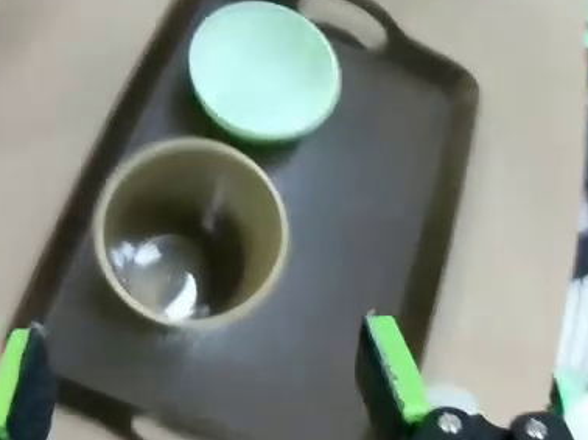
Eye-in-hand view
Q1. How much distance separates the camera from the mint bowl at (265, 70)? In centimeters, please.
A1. The depth is 42.3 cm.

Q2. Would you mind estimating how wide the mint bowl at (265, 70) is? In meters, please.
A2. 0.118 m wide.

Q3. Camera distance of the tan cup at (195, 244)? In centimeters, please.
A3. Approximately 40.9 cm.

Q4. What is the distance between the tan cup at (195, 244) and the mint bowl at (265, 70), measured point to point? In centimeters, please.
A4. Looks like 14.1 cm.

